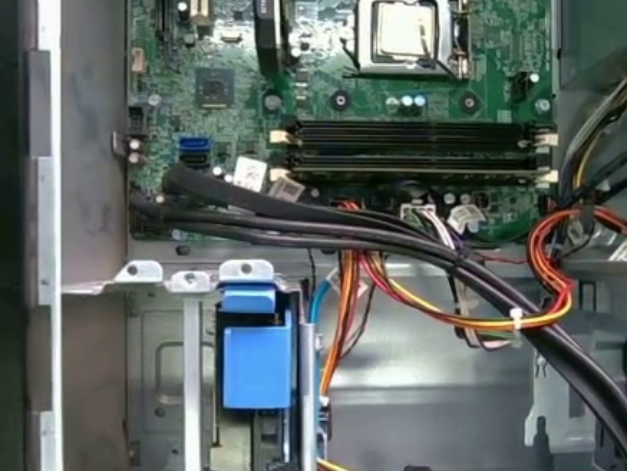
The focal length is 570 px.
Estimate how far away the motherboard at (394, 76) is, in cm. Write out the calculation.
True span ≈ 24.5 cm
Opposite edges: (129, 76), (551, 76)
Span in pixels = 551 - 129 = 422 px
Distance = focal length · true span / span in pixels = 570 · 24.5 / 422 = 33.1 cm
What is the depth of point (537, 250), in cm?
30.1
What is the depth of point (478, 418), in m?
0.35
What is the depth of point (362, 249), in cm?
26.1
